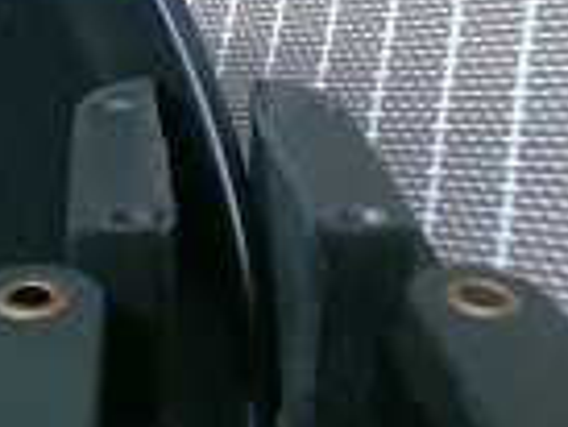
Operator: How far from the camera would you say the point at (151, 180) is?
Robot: Approx. 3.2 in
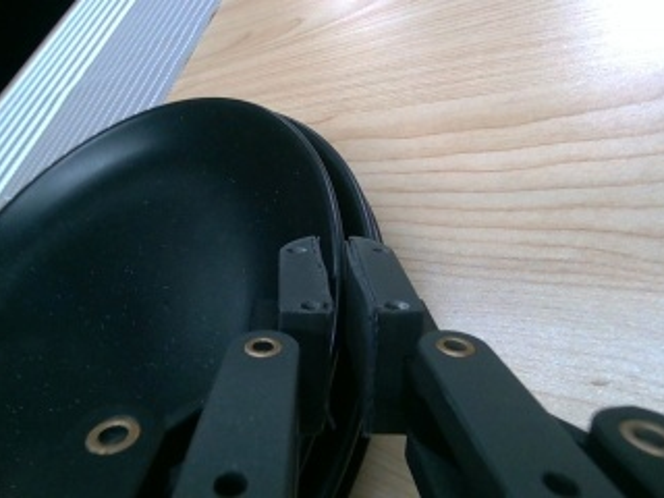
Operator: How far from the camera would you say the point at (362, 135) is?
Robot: Approx. 8.1 in
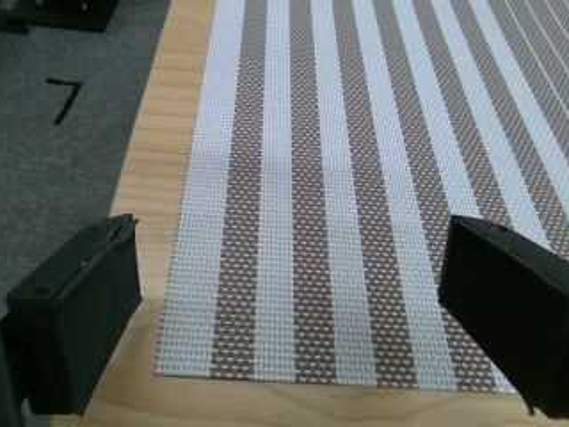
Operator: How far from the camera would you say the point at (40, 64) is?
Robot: Approx. 40.7 in
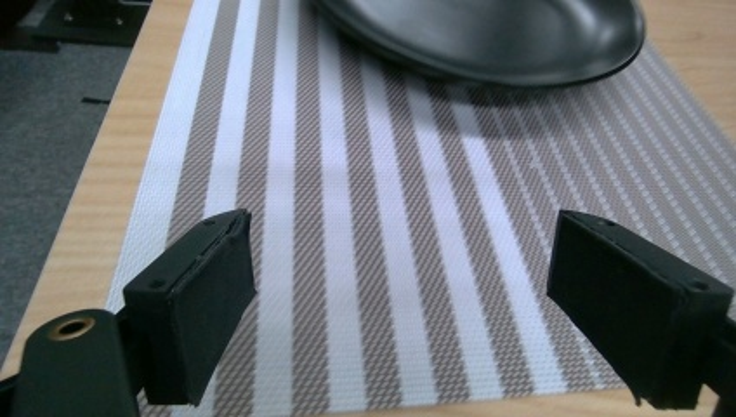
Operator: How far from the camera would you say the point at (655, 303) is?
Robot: Approx. 2.6 in
